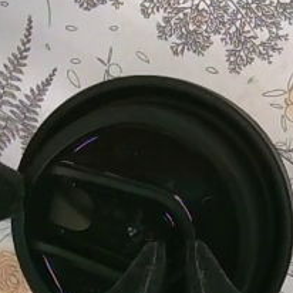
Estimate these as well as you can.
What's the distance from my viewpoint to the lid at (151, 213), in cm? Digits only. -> 15.8
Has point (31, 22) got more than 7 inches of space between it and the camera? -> Yes
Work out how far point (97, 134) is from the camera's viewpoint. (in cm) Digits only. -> 16.1
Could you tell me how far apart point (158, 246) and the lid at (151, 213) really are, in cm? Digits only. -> 1.4
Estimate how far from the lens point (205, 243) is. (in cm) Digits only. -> 15.3
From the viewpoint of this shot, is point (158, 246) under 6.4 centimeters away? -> No
